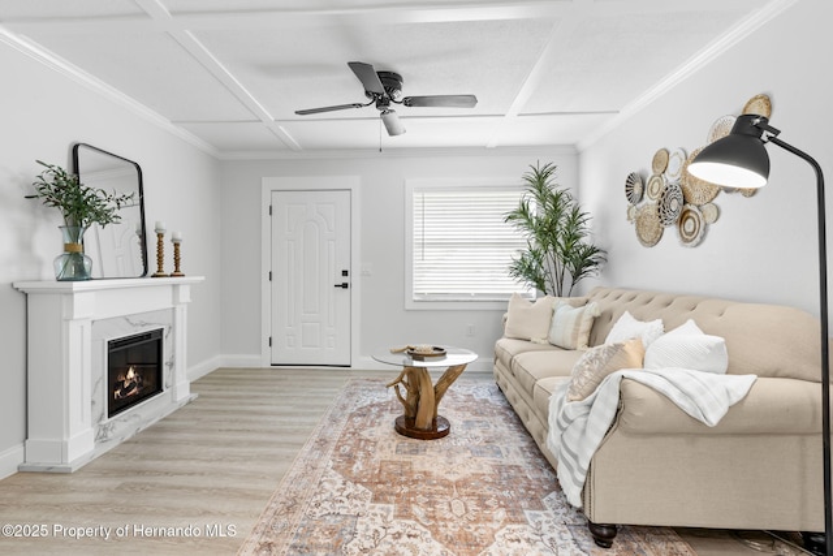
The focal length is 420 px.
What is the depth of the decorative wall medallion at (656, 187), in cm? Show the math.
Edges: (657, 174), (652, 200)
Real size ≈ 19.8 cm
Size in pixels = √((657 − 652)² + (200 − 174)²) = 26 px
Depth = focal length × real size ÷ size in pixels = 420 × 19.8 ÷ 26 = 319.8 cm
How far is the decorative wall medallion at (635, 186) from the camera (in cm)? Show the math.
Edges: (634, 172), (634, 205)
Real size ≈ 27.1 cm
Size in pixels = 205 − 172 = 33 px
Depth = focal length × real size ÷ size in pixels = 420 × 27.1 ÷ 33 = 344.9 cm
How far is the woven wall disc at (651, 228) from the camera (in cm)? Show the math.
Edges: (641, 206), (655, 245)
Real size ≈ 31.7 cm
Size in pixels = √((655 − 641)² + (245 − 206)²) = 41 px
Depth = focal length × real size ÷ size in pixels = 420 × 31.7 ÷ 41 = 324.7 cm
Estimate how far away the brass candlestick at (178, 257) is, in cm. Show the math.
Edges: (177, 237), (177, 276)
Real size ≈ 33.8 cm
Size in pixels = 276 − 237 = 39 px
Depth = focal length × real size ÷ size in pixels = 420 × 33.8 ÷ 39 = 364.0 cm
